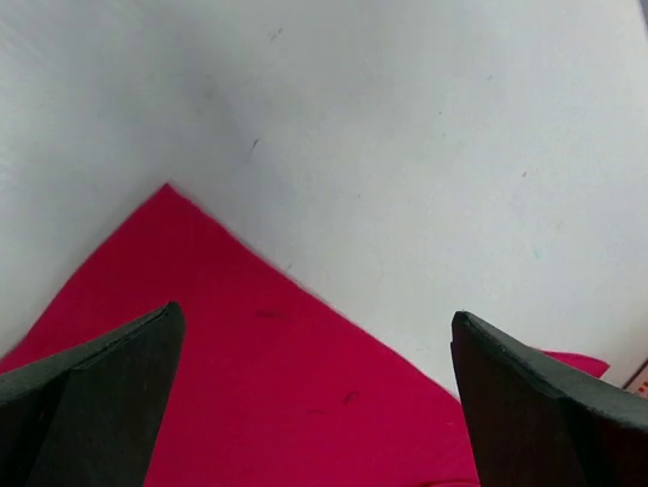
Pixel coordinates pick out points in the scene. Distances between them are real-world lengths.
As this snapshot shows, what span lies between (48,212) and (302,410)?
23.7 cm

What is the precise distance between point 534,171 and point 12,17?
35.1cm

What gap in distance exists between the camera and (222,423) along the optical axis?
34.3 cm

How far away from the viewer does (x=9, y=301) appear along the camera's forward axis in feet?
0.804

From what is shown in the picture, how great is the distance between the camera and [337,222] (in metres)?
0.316

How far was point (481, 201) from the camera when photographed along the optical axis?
0.367 metres

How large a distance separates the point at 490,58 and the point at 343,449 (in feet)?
1.118

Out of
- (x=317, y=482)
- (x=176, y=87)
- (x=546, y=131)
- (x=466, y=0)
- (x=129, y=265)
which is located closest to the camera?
(x=176, y=87)

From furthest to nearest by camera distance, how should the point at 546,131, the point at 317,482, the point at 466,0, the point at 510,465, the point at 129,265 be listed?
the point at 317,482 > the point at 546,131 > the point at 466,0 > the point at 129,265 > the point at 510,465

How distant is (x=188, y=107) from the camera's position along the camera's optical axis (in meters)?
0.245

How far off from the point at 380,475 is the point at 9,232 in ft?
1.299

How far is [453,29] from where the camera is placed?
293mm

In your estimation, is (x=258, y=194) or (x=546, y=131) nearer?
(x=258, y=194)

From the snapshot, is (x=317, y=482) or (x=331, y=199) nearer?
(x=331, y=199)

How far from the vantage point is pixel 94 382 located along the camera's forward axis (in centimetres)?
9.6

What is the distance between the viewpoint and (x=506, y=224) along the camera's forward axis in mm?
392

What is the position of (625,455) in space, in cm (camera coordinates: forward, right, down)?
(5.8, 3.9, 2.7)

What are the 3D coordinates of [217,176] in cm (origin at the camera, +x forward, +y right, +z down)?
(26.7, -5.9, -3.7)

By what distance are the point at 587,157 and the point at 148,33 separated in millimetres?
356

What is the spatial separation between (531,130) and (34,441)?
369mm

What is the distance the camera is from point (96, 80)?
22.2cm

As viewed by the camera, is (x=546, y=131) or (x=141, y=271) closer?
(x=141, y=271)

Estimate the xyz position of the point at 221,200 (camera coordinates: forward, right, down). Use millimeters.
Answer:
(274, -59, -24)
